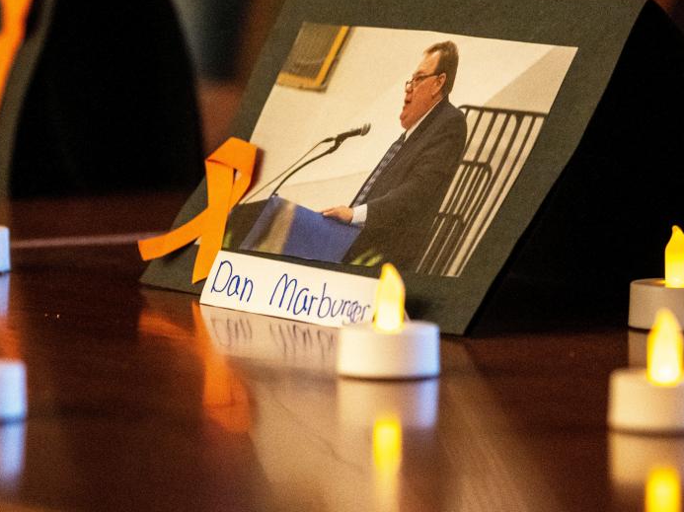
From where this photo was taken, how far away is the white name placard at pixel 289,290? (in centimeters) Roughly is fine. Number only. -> 101
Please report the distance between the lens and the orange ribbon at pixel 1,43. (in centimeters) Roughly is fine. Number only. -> 145
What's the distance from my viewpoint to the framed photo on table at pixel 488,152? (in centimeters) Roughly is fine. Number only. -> 101
